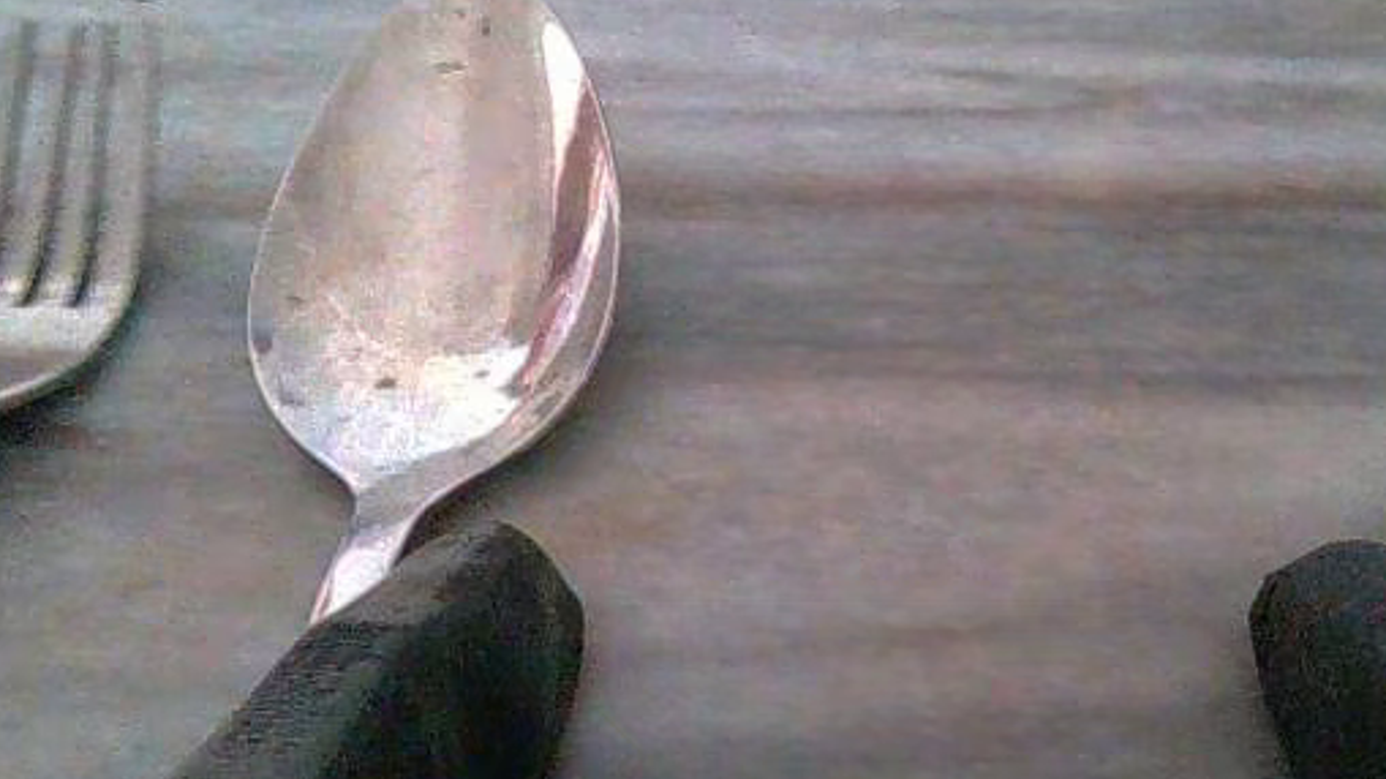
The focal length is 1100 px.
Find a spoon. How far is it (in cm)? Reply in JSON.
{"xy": [434, 235], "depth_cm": 11.8}
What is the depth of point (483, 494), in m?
0.108
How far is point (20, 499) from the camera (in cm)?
10.5
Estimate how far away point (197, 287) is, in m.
0.123
